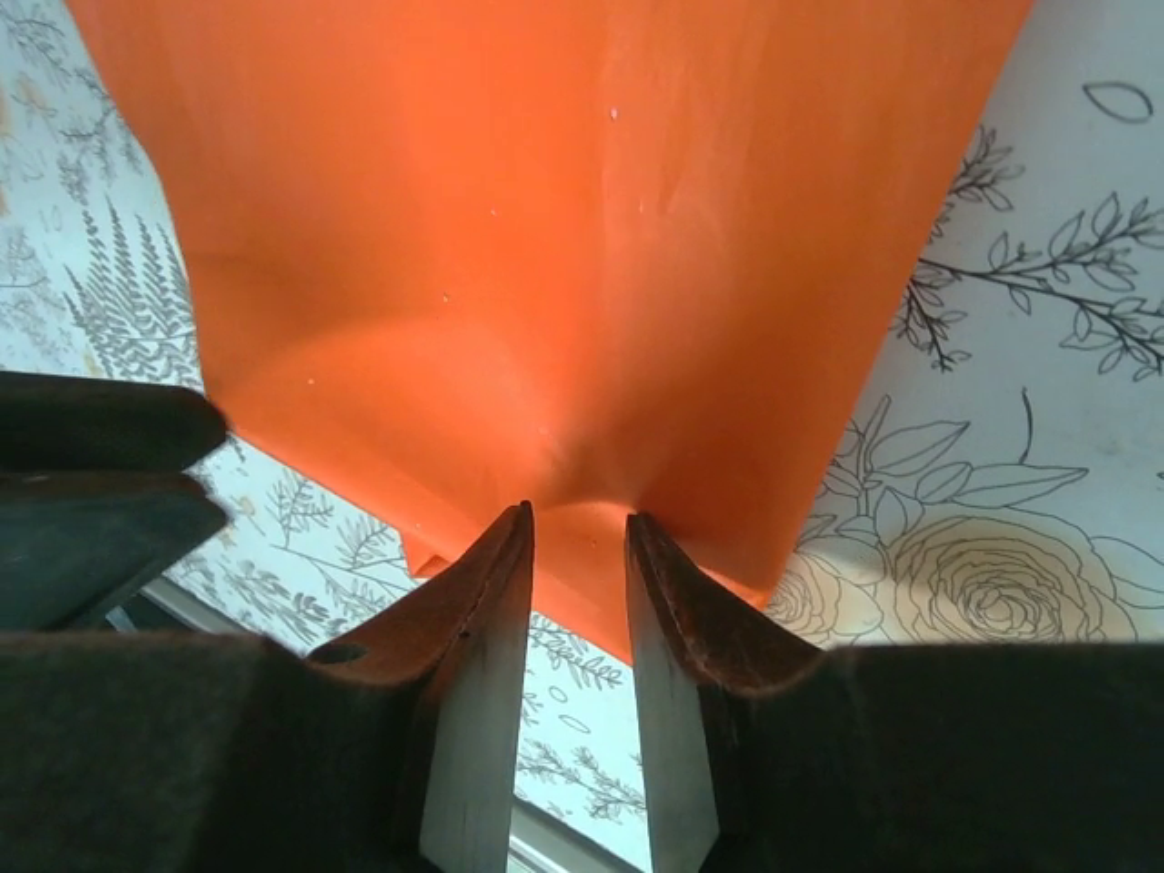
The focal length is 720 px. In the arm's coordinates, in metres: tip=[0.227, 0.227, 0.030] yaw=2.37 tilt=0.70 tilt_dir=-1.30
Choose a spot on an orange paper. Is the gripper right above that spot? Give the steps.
Orange paper: pixel (571, 255)
Where the gripper would land: (588, 516)
Error right in the picture ~ -0.006 m
Error up in the picture ~ 0.055 m
Picture right, in the arm's axes = (cos(yaw), sin(yaw)) = (cos(2.37), sin(2.37)) = (-0.717, 0.697)
Picture up, in the arm's axes = (-sin(yaw), cos(yaw)) = (-0.697, -0.717)
Move = error right * picture right + error up * picture up = -0.006 * (-0.717, 0.697) + 0.055 * (-0.697, -0.717) = (-0.034, -0.044) m
Target = tip + move = (0.227, 0.227) + (-0.034, -0.044) = (0.193, 0.183) m
Length of the move = sqrt((-0.034)**2 + (-0.044)**2) = 0.056 m
Lined up (within 0.02 m)? 0.056 >= 0.02, so no
